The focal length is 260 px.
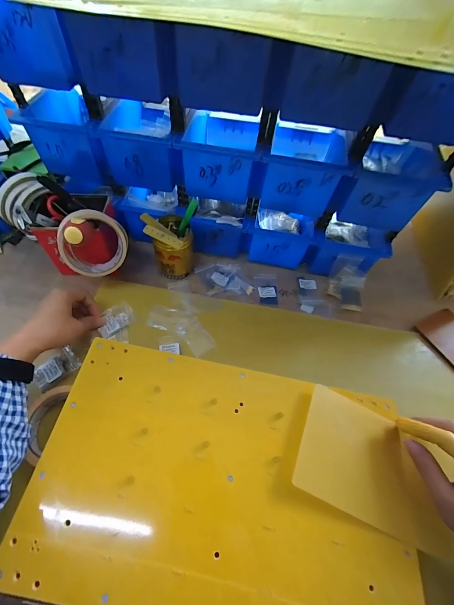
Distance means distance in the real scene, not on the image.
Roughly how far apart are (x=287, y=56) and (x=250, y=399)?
35.2 cm

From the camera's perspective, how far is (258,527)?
24.1 centimetres

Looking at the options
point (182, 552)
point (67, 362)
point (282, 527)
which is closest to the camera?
point (182, 552)

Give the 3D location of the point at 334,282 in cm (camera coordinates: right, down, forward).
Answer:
(18.8, -3.0, 48.7)

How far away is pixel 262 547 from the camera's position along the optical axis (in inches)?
9.13

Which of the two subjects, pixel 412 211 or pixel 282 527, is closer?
pixel 282 527

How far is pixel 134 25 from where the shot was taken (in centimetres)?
28.1

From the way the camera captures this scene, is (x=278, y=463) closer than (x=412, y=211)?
Yes

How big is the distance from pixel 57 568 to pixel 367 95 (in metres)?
0.539

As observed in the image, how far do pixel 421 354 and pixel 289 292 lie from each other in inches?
8.94

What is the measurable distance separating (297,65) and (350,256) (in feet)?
0.875

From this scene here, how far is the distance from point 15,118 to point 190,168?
24.5 cm

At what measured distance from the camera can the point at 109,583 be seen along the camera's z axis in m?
0.198

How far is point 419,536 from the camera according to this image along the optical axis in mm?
260

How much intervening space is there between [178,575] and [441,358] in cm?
46.0

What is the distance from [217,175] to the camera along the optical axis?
1.263 ft

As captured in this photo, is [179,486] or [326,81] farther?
[326,81]

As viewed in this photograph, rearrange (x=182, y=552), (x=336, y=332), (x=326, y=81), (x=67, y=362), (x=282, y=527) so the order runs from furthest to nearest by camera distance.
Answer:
(x=336, y=332)
(x=67, y=362)
(x=326, y=81)
(x=282, y=527)
(x=182, y=552)

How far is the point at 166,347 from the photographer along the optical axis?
1.259 ft

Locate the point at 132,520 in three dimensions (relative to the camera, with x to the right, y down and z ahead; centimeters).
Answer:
(-9.2, 21.3, 22.6)

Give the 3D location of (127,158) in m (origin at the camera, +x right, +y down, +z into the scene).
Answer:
(-0.144, -0.200, 0.386)

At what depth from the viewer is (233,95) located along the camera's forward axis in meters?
0.315

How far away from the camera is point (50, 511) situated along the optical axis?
21.7 cm
